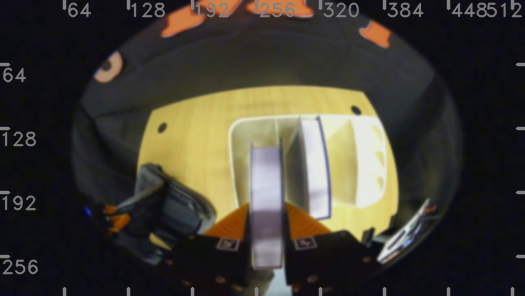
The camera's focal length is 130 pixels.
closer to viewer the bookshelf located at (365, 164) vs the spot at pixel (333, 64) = bookshelf located at (365, 164)
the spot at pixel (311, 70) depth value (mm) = 371
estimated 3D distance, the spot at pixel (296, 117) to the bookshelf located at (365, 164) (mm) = 203
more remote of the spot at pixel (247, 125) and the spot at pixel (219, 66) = spot at pixel (219, 66)
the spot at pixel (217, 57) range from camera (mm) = 295
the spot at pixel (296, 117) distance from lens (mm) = 247
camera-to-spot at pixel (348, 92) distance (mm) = 489
